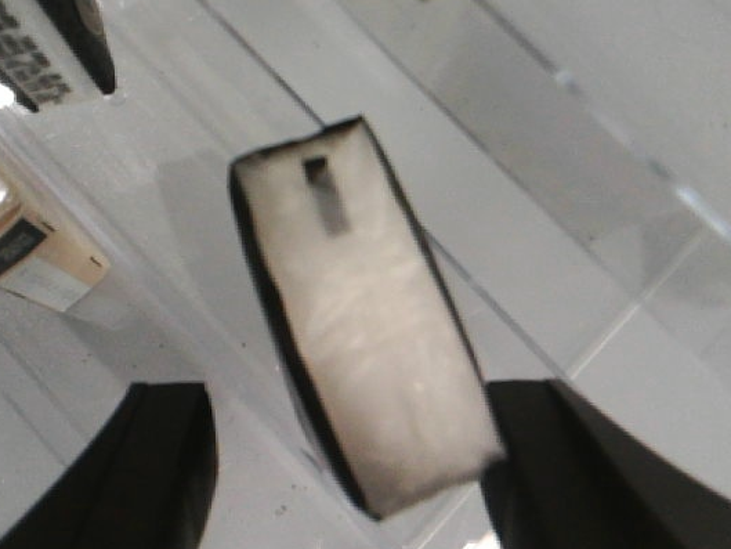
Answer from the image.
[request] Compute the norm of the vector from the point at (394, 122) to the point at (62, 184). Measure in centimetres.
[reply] approx. 12.6 cm
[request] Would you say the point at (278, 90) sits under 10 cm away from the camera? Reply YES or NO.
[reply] NO
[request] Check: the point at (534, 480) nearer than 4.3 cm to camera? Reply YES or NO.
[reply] NO
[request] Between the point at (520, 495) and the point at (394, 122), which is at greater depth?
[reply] the point at (394, 122)
